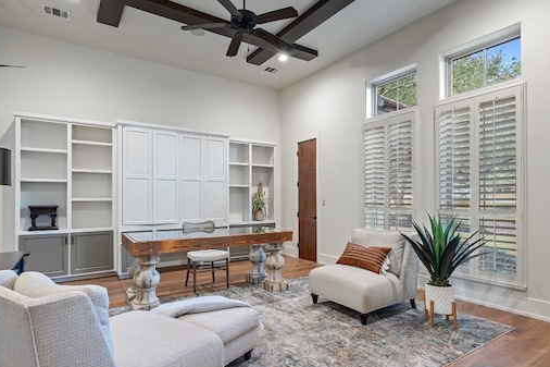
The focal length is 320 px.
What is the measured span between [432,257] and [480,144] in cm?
148

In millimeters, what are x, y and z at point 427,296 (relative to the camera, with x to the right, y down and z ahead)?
(1443, 1071, 2929)

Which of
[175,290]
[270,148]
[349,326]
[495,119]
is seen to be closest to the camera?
[349,326]

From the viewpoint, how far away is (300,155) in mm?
6397

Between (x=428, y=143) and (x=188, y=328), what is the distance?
3.59m

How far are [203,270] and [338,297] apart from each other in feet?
8.10

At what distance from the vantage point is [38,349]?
108 cm

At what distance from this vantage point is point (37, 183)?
4.64 metres

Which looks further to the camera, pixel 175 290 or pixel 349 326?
pixel 175 290

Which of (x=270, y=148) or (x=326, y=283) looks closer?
(x=326, y=283)

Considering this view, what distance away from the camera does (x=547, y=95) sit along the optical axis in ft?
10.1

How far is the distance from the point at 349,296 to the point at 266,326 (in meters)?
0.83

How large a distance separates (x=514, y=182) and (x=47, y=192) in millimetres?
5952

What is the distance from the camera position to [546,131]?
10.0 ft

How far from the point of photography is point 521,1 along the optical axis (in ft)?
10.8

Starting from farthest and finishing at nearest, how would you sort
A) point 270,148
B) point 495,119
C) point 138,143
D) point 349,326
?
point 270,148 > point 138,143 > point 495,119 > point 349,326

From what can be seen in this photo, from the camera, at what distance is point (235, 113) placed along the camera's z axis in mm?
6455

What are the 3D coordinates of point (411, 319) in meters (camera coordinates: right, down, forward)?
(1.32, 1.31, 2.98)

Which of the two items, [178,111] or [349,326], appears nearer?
[349,326]

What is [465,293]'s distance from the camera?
11.8 feet

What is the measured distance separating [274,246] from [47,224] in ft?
10.7

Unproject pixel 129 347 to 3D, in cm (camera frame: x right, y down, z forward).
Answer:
(-72, 82, 157)

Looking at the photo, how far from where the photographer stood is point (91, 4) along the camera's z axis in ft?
13.0
